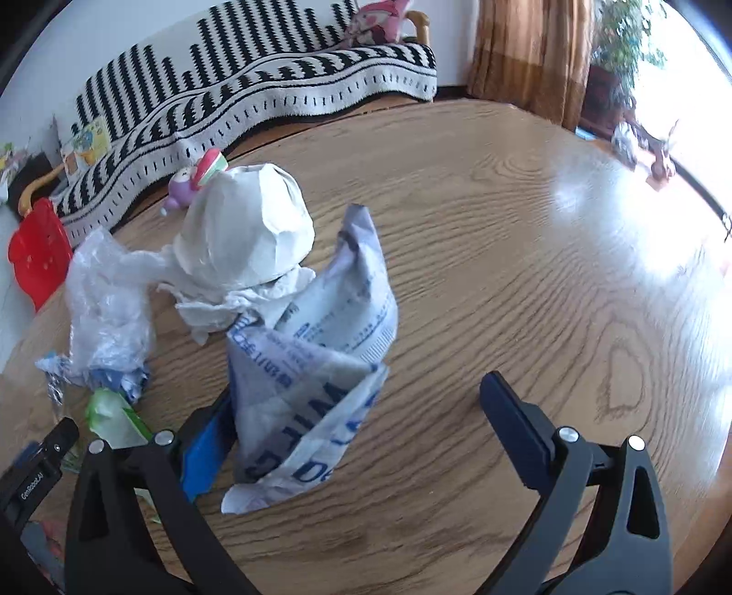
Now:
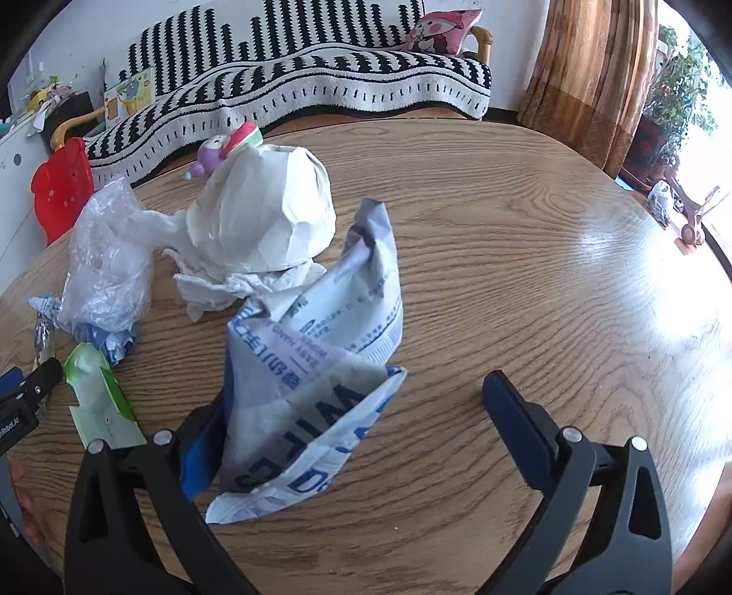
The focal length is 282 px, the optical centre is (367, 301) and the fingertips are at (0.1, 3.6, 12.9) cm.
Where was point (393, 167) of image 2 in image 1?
[357, 164]
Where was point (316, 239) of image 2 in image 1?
[299, 245]
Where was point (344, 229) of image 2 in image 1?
[322, 231]
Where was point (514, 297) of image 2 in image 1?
[494, 259]
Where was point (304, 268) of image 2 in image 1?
[294, 274]
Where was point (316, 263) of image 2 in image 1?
[304, 267]
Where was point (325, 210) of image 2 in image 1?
[301, 216]
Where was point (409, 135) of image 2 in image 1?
[366, 130]
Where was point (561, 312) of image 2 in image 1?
[541, 264]
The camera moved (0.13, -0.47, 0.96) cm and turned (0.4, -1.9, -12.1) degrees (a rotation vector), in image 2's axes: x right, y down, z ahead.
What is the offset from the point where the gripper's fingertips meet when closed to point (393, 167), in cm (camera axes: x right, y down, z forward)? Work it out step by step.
Match in image 1: (357, 164)
Lens distortion: small
Corrected for the turn = (357, 164) rotated by (-0.4, 1.9, 12.1) degrees = (395, 168)
Disparity in x = 395 - 393 = 2 px, too small to triangulate
Depth ~ 22.2 cm
Right of the camera ~ 2.2 cm
Down from the camera ~ -11.5 cm
Offset = (right, down, depth) - fingertips = (2.2, -11.5, 22.2) - (0.1, 3.6, 12.9) = (2.1, -15.1, 9.3) cm
Between the fingers? no
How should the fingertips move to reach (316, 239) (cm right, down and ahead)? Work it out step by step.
Match in image 1: (299, 245)
Lens distortion: small
Corrected for the turn = (299, 245) rotated by (-0.4, 1.9, 12.1) degrees = (322, 235)
Disparity in x = 322 - 316 = 6 px, too small to triangulate
Depth ~ 13.9 cm
Right of the camera = (x - centre x) * depth / focal length = (316 - 367) * 13.9 / 282 = -2.5 cm
Down from the camera = (y - centre y) * depth / focal length = (239 - 301) * 13.9 / 282 = -3.1 cm
Offset = (right, down, depth) - fingertips = (-2.5, -3.1, 13.9) - (0.1, 3.6, 12.9) = (-2.6, -6.7, 1.0) cm
Between the fingers? no
